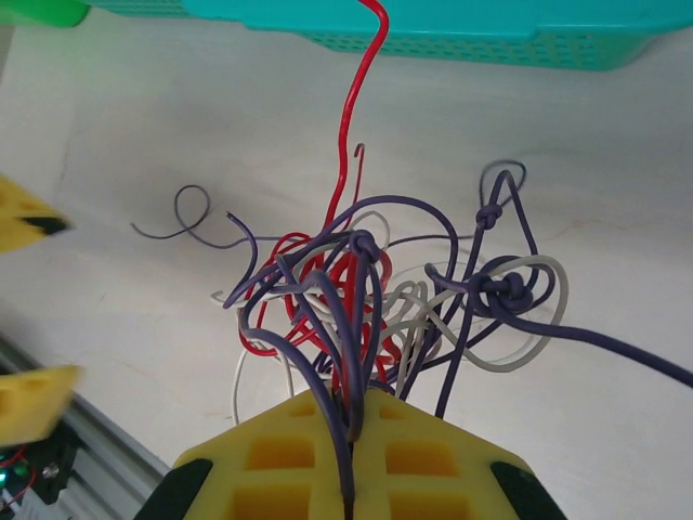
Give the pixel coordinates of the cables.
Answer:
(347, 282)

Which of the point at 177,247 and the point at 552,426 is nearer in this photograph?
the point at 552,426

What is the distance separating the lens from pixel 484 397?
0.235 m

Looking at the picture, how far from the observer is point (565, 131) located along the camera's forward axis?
9.02 inches

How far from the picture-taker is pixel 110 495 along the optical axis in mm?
372

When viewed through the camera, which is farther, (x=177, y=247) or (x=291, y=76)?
(x=177, y=247)

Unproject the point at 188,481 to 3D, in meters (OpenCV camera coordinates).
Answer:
(-0.021, 0.030, 0.058)

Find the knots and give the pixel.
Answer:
(509, 287)

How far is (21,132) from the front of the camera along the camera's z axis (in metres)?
0.509

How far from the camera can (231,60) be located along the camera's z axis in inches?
13.91

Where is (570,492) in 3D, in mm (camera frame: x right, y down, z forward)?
(114, 117, 212)

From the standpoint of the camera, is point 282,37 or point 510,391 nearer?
point 510,391

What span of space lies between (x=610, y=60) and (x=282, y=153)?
0.689ft

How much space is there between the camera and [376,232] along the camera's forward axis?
276 mm

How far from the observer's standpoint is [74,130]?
45.5 cm

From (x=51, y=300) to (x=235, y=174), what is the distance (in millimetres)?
270

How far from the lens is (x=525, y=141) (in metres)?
0.238

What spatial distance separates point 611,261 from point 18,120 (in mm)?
634

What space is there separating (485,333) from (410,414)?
164mm
